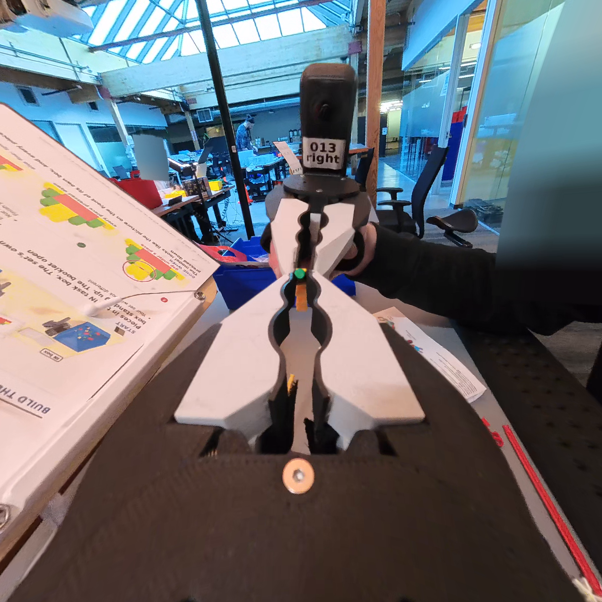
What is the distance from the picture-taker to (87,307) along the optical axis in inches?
7.95

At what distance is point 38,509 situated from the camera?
5.26 inches

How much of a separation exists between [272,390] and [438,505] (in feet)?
0.14

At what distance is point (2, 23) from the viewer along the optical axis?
2.79m

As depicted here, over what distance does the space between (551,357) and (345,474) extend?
0.45 metres

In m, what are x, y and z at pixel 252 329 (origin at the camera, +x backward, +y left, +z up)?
(-0.092, 0.018, -0.010)

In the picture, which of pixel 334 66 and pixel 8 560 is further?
pixel 8 560

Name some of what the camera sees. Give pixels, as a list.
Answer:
- booklet (433, 355)
- orange-yellow shaft (301, 298)

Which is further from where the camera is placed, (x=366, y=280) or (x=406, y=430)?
(x=366, y=280)

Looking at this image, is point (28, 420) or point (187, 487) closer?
point (187, 487)

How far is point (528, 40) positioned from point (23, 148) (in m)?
4.59

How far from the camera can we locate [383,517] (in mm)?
44

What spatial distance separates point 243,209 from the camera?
1.56m

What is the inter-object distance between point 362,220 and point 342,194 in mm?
41

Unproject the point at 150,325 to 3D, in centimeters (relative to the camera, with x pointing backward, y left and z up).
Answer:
(-23.3, 13.9, -2.3)

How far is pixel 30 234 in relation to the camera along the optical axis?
21.5 cm

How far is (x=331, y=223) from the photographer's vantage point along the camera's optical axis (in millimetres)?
190

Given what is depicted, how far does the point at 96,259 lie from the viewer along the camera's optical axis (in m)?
0.24
